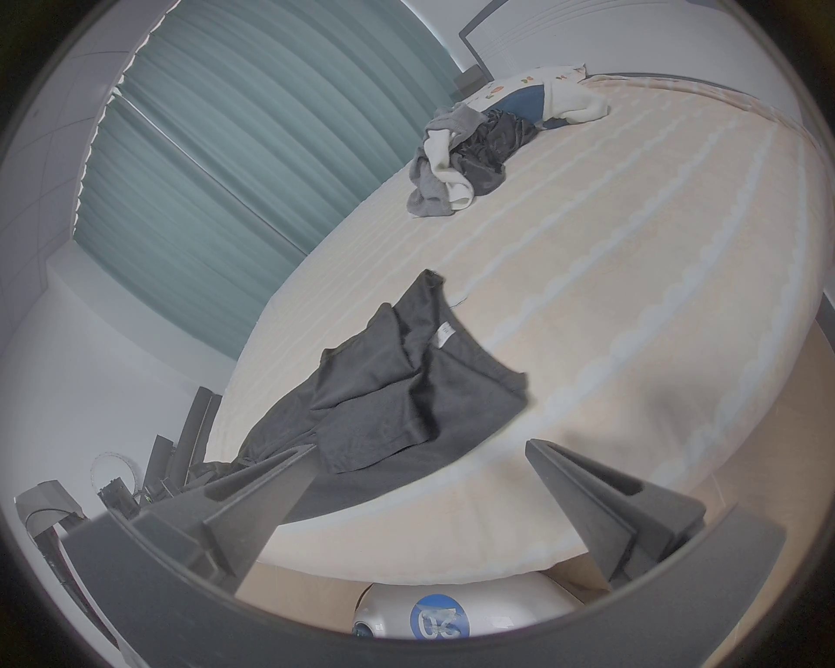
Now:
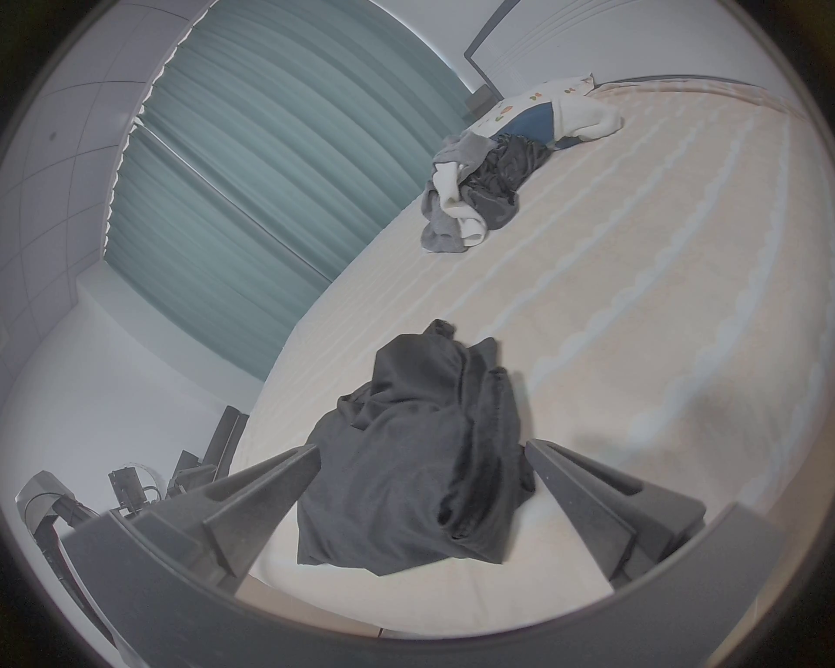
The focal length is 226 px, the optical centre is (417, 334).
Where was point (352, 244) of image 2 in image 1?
[329, 217]
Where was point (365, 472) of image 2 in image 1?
[357, 416]
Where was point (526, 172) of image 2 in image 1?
[513, 147]
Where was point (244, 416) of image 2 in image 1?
[218, 397]
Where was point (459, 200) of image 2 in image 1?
[449, 166]
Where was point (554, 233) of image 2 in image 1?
[539, 197]
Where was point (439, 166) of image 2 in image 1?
[431, 133]
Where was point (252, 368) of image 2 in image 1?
[224, 346]
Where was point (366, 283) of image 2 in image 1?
[347, 251]
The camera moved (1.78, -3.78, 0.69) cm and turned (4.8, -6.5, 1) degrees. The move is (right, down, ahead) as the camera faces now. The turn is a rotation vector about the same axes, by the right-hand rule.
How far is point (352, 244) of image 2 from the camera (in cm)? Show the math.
Same point in image 1: (329, 217)
Lens distortion: too large to triangulate
Depth by eye ≈ 157.5 cm
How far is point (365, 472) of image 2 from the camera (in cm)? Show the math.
Same point in image 1: (357, 416)
Lens distortion: too large to triangulate
Depth by eye ≈ 19.5 cm
